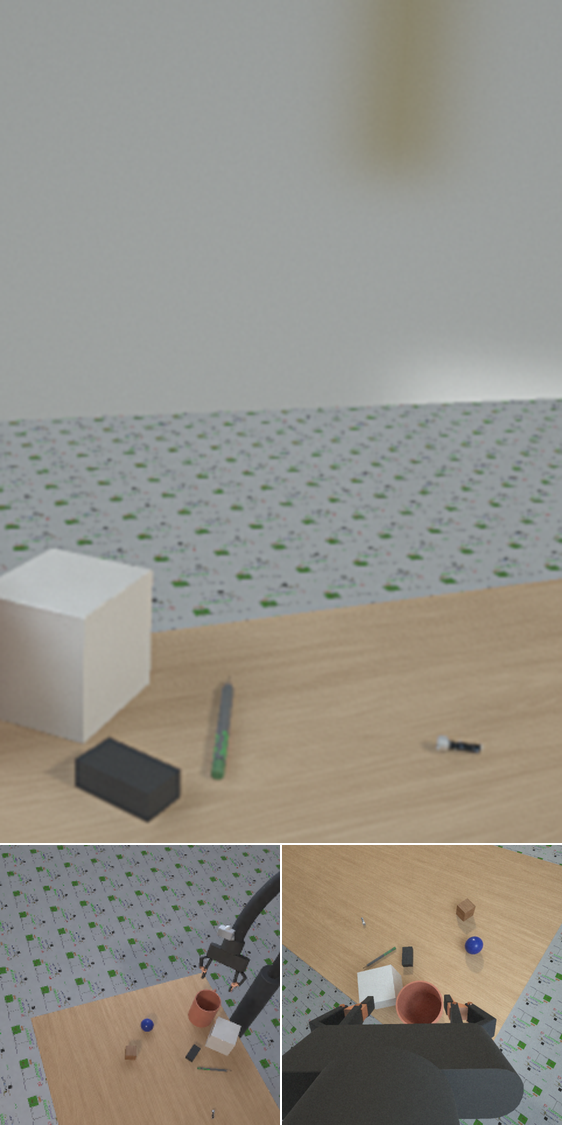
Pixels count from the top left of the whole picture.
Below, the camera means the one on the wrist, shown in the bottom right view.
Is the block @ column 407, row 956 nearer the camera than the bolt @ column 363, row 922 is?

Yes.

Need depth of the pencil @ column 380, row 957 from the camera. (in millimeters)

Around 395 mm.

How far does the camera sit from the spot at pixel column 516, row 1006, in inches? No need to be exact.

Around 46 in.

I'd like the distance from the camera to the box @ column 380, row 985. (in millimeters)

Around 296 mm.

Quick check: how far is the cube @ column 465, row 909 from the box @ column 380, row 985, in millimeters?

Around 283 mm.

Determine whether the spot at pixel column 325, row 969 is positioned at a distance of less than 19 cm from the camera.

No.

